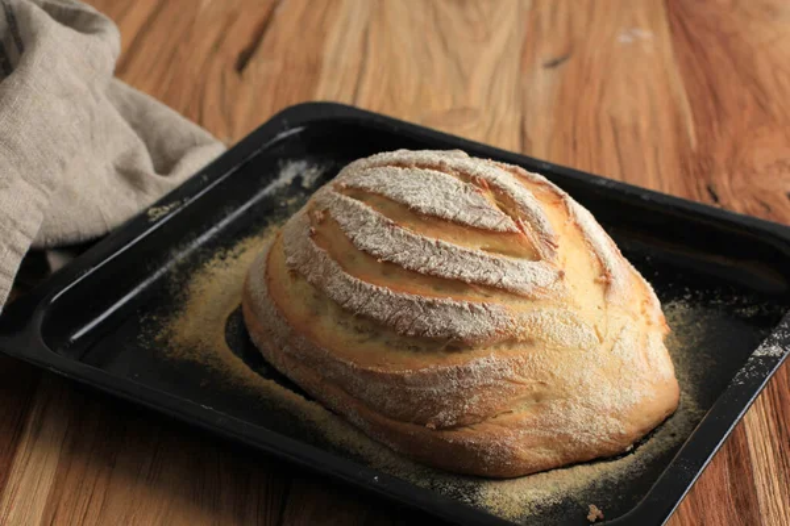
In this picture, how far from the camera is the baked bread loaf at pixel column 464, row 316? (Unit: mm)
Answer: 791 mm
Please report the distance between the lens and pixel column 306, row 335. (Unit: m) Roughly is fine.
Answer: 0.83 m
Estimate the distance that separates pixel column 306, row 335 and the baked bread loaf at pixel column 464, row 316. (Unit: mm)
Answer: 95 mm
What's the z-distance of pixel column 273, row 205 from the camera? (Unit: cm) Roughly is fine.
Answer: 100 cm
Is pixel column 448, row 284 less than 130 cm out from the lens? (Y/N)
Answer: Y
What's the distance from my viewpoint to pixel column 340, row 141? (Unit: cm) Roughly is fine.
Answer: 103 cm
